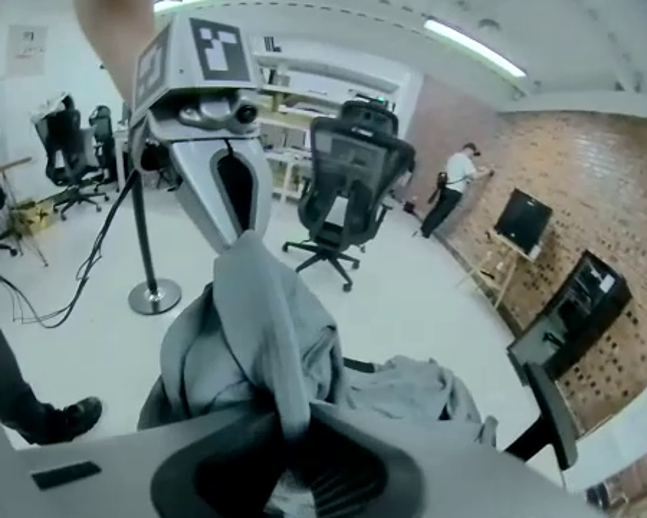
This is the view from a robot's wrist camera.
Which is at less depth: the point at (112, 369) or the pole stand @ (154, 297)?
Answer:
That would be the point at (112, 369).
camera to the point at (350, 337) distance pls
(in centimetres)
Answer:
128.9 centimetres.
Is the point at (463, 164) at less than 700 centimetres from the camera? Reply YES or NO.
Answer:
YES
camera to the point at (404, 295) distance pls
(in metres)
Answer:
Somewhere near 1.872 metres.
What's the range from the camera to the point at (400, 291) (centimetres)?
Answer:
Depth: 190.7 centimetres.
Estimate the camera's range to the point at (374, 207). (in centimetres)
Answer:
121.5 centimetres, roughly.
